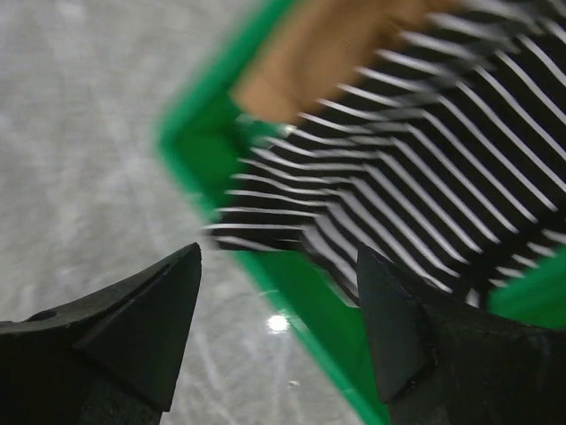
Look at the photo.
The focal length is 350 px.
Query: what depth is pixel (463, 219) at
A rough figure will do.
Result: ~18cm
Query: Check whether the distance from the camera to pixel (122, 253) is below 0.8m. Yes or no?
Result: yes
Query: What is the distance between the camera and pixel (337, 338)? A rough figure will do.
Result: ~22cm
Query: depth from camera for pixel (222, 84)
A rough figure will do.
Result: ~20cm
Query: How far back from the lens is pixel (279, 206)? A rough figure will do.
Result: ~21cm
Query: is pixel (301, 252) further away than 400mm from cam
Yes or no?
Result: no
